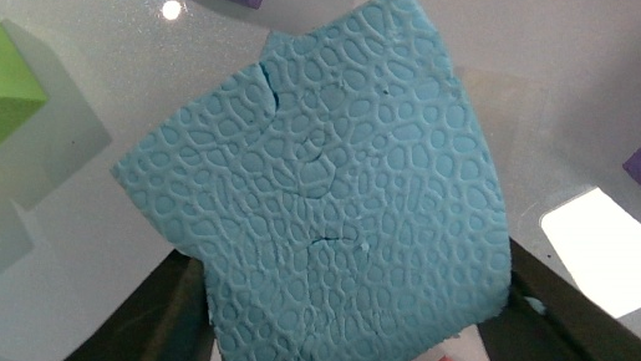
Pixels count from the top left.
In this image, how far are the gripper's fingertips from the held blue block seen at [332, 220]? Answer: Approximately 2 cm
